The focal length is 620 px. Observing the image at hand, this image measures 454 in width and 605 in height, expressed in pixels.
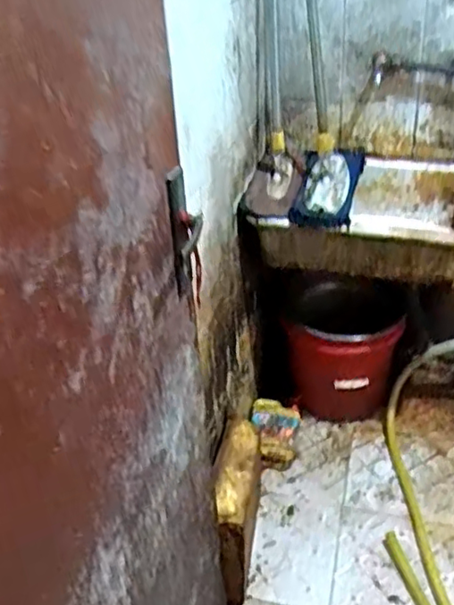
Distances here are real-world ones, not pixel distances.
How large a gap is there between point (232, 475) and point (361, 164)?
3.198 ft

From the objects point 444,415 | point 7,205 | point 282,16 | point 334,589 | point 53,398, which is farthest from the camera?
point 444,415

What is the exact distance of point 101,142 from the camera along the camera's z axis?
627 mm

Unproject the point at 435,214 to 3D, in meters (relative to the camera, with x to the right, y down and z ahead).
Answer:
(0.595, -0.253, 1.780)

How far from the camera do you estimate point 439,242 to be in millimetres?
1426

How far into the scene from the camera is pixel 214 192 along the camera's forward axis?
1316mm

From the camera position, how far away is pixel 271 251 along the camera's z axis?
1646 millimetres

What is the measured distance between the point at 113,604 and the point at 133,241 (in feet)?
1.47

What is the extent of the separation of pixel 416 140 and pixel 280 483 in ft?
3.39

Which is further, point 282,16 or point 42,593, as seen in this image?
point 282,16

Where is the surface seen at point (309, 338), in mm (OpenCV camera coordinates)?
(225, 96, 1716)

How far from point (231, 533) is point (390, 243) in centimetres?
74.5

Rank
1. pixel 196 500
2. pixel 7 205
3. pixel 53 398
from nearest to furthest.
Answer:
pixel 7 205 < pixel 53 398 < pixel 196 500

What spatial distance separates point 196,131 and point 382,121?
798 millimetres

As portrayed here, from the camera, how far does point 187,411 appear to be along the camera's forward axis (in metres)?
0.99

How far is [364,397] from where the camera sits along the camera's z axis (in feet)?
6.07

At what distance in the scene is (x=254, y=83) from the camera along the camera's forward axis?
63.42 inches

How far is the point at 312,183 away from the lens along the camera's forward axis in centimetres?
165.6

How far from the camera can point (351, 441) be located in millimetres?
1845

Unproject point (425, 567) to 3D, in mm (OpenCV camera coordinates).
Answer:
(465, 620, 1504)

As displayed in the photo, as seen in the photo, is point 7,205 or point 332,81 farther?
point 332,81

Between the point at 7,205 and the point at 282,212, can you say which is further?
the point at 282,212

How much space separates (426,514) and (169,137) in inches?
48.97
